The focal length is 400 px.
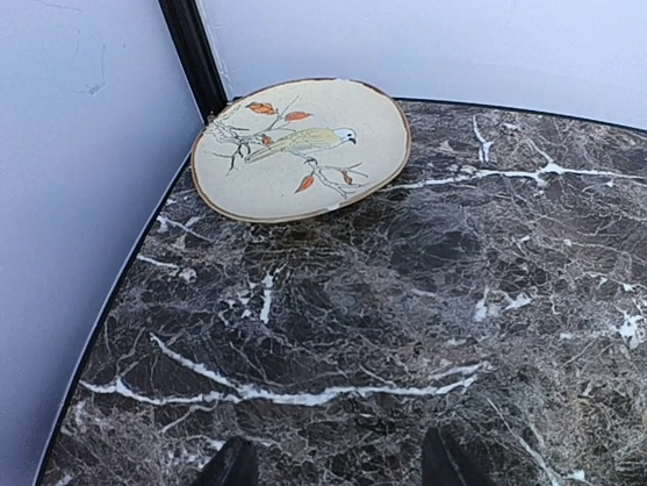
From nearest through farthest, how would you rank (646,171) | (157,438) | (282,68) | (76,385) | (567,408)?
(567,408) < (157,438) < (76,385) < (646,171) < (282,68)

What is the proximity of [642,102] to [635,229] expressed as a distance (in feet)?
0.607

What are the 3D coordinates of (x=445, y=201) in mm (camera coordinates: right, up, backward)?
(98, 33, -311)

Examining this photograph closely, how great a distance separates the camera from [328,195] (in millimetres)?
313

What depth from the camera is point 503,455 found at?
0.632 feet

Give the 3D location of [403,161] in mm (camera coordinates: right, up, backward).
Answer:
(63, 65, -307)

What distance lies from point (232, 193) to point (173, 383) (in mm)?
160

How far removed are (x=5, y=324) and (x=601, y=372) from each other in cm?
42.6

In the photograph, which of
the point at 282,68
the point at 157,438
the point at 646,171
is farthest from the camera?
the point at 282,68

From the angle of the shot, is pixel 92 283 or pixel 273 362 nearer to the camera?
pixel 273 362

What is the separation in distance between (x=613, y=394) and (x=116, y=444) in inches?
13.09

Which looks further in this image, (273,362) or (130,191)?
(130,191)

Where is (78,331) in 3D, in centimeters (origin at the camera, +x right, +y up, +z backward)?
(-22.5, -8.1, -31.2)

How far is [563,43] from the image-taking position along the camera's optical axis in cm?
31.8

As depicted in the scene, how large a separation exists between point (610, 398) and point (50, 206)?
437 millimetres

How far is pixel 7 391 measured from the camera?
0.752 ft

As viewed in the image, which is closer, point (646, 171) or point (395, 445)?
point (395, 445)

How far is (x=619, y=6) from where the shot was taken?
264 millimetres

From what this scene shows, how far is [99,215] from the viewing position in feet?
1.096

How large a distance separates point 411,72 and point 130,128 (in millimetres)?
303

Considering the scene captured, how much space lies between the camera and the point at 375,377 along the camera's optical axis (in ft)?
0.773

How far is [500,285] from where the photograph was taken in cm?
26.0

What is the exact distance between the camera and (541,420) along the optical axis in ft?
0.656
